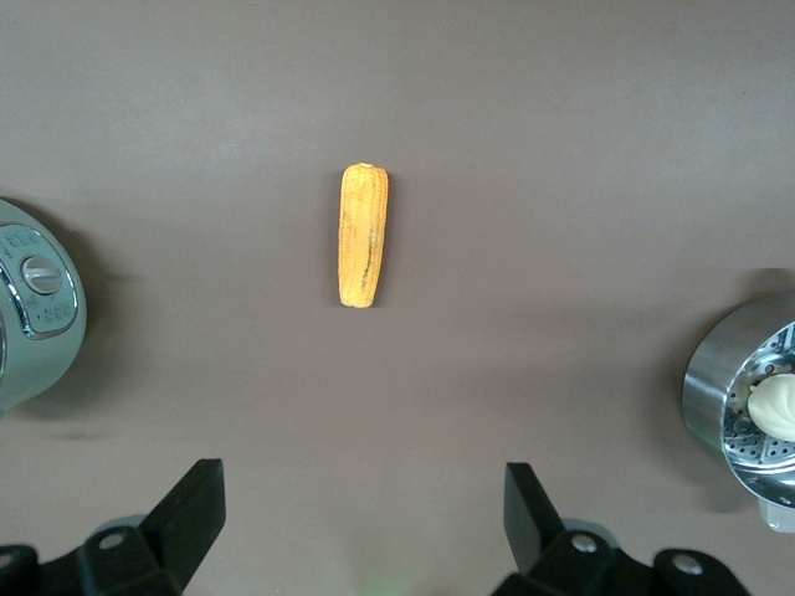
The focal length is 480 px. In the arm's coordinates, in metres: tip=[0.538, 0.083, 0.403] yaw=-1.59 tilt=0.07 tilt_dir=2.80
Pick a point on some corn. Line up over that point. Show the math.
Corn: pixel (365, 183)
Spot straight below the gripper: (396, 286)
Error right in the picture ≈ -0.029 m
Error up in the picture ≈ 0.116 m
Picture right, in the arm's axes = (cos(yaw), sin(yaw)) = (cos(-1.59), sin(-1.59)) = (-0.019, -1.000)
Picture up, in the arm's axes = (-sin(yaw), cos(yaw)) = (1.000, -0.019)
Move = error right × picture right + error up × picture up = -0.029 × (-0.019, -1.000) + 0.116 × (1.000, -0.019) = (0.117, 0.027) m
New position = tip + move = (0.538, 0.083) + (0.117, 0.027) = (0.655, 0.110) m
Length of the move = √(0.117² + 0.027²) = 0.120 m
Lined up to begin with (within 0.02 m)? 0.120 ≥ 0.02, so no
